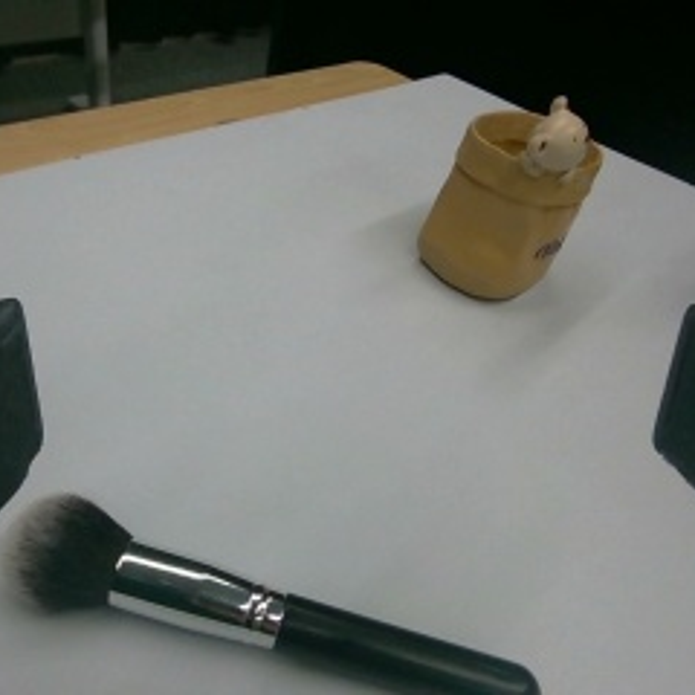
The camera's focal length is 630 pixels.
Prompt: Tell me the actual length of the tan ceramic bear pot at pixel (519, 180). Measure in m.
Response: Best guess, 0.102 meters.

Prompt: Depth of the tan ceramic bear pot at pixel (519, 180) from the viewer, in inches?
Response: 11.8 inches.

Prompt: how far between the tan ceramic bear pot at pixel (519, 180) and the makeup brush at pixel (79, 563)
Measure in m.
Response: Just about 0.250 meters.

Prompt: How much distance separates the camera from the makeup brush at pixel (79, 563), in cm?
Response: Roughly 17.8 centimeters.

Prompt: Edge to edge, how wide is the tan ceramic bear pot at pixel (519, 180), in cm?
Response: Roughly 6.5 centimeters.

